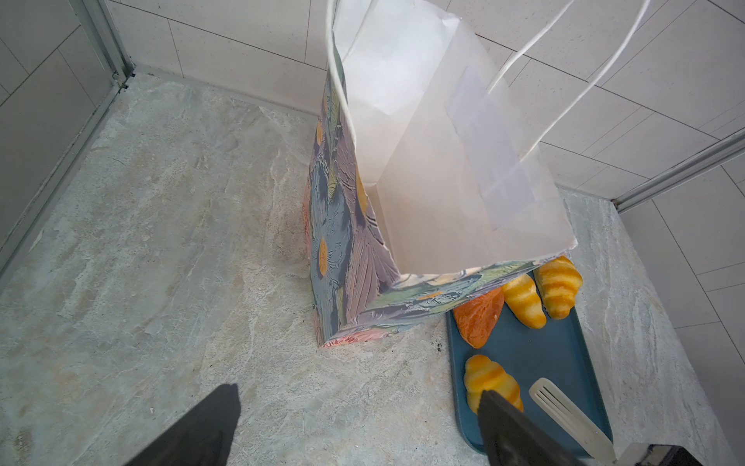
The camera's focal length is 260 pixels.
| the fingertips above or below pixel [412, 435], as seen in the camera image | above |
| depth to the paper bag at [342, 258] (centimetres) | 18.7 |
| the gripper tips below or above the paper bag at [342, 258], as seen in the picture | below |
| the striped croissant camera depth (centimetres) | 34.5 |
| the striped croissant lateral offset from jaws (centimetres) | right by 17.5 |
